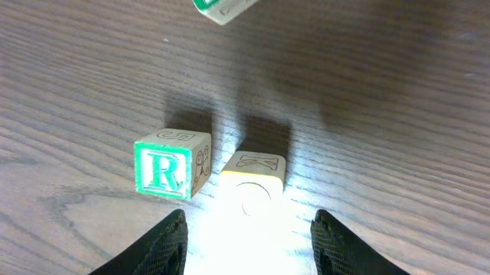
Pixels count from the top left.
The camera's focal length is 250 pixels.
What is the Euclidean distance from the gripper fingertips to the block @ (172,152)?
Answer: 1.9 inches
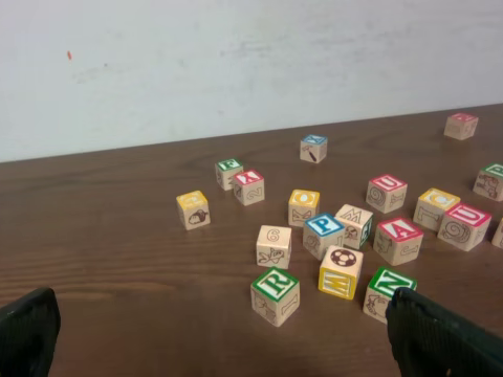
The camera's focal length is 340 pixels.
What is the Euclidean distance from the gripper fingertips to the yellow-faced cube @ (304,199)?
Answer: 11.5 inches
